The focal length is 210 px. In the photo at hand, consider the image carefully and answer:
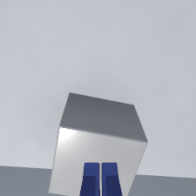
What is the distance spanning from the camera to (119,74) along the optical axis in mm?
141

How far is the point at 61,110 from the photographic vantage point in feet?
0.50

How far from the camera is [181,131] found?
0.16m

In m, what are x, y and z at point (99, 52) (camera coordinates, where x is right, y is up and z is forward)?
(0.001, 0.029, 0.136)

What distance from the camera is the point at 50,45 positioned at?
5.26 inches

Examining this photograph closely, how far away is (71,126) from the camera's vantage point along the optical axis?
10.6 cm

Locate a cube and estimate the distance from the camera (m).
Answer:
[96, 141], 0.108 m

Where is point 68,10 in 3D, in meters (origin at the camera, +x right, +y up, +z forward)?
(-0.017, 0.052, 0.126)

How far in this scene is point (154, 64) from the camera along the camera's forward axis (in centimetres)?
13.9

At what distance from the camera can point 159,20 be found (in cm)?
12.8

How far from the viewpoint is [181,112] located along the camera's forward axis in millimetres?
153
